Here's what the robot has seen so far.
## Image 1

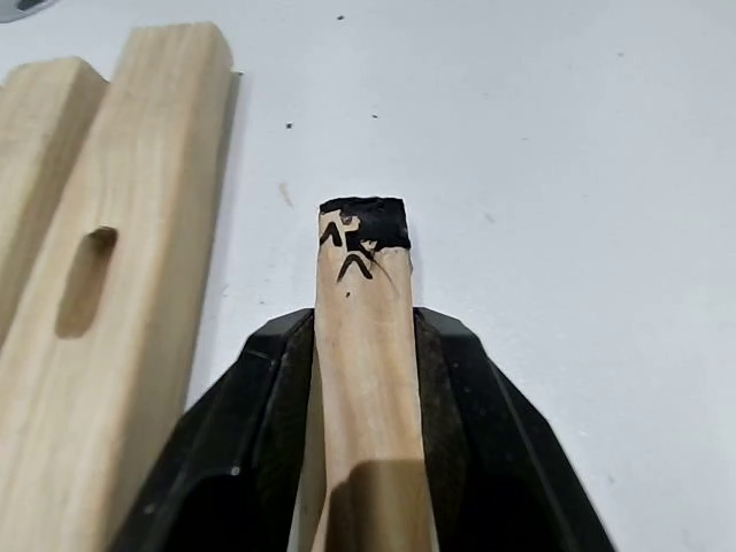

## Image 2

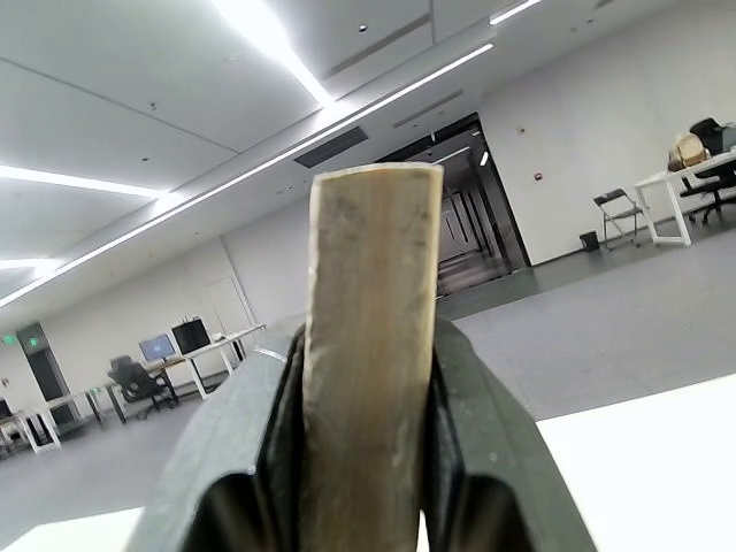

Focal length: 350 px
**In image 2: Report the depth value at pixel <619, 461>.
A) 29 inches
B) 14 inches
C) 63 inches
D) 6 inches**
B) 14 inches

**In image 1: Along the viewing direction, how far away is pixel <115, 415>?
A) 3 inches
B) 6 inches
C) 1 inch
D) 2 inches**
A) 3 inches

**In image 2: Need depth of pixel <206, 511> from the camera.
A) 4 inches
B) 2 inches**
B) 2 inches

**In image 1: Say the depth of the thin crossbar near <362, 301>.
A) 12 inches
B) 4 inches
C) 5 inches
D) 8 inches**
B) 4 inches

